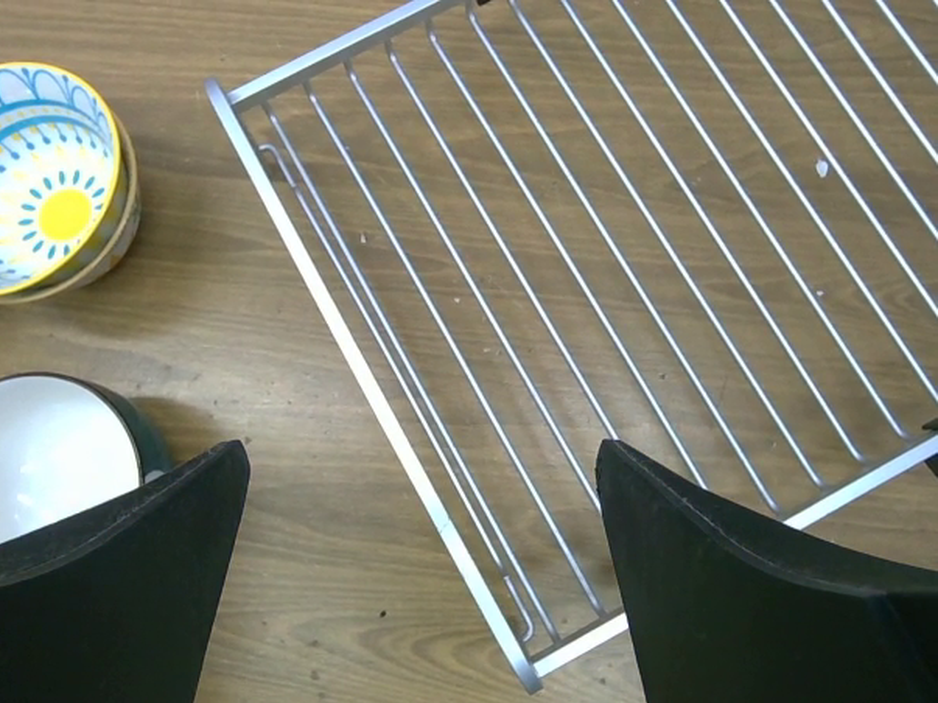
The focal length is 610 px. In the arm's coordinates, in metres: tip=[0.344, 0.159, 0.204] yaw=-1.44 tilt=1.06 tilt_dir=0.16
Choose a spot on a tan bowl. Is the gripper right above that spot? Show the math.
Tan bowl: at (114, 249)
Going straight down, the gripper lands at: (452, 475)
Gap right in the image ≈ -0.171 m
Gap up in the image ≈ 0.114 m
Image right, in the arm's axes = (cos(yaw), sin(yaw)) = (cos(-1.44), sin(-1.44)) = (0.130, -0.991)
Image up, in the arm's axes = (-sin(yaw), cos(yaw)) = (0.991, 0.130)
Move = gap right * image right + gap up * image up = -0.171 * (0.130, -0.991) + 0.114 * (0.991, 0.130) = (0.091, 0.184) m
Target = tip + move = (0.344, 0.159) + (0.091, 0.184) = (0.435, 0.343) m
Distance to move = sqrt(0.091^2 + 0.184^2) = 0.205 m
Lined up (within 0.02 m)? 0.205 >= 0.02, so no
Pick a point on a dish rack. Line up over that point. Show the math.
Dish rack: at (576, 224)
Going straight down, the gripper lands at: (452, 475)
Gap right in the image ≈ 0.073 m
Gap up in the image ≈ 0.140 m
Image right, in the arm's axes = (cos(yaw), sin(yaw)) = (cos(-1.44), sin(-1.44)) = (0.130, -0.991)
Image up, in the arm's axes = (-sin(yaw), cos(yaw)) = (0.991, 0.130)
Move = gap right * image right + gap up * image up = 0.073 * (0.130, -0.991) + 0.140 * (0.991, 0.130) = (0.148, -0.054) m
Target = tip + move = (0.344, 0.159) + (0.148, -0.054) = (0.492, 0.105) m
Distance to move = sqrt(0.148^2 + (-0.054)^2) = 0.158 m
Lined up to begin with (within 0.02 m)? 0.158 >= 0.02, so no
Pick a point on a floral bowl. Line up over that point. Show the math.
Floral bowl: at (33, 174)
Going straight down, the gripper lands at: (452, 475)
Gap right in the image ≈ -0.233 m
Gap up in the image ≈ 0.168 m
Image right, in the arm's axes = (cos(yaw), sin(yaw)) = (cos(-1.44), sin(-1.44)) = (0.130, -0.991)
Image up, in the arm's axes = (-sin(yaw), cos(yaw)) = (0.991, 0.130)
Move = gap right * image right + gap up * image up = -0.233 * (0.130, -0.991) + 0.168 * (0.991, 0.130) = (0.136, 0.253) m
Target = tip + move = (0.344, 0.159) + (0.136, 0.253) = (0.480, 0.412) m
Distance to move = sqrt(0.136^2 + 0.253^2) = 0.287 m
Lined up to begin with (within 0.02 m)? 0.287 >= 0.02, so no
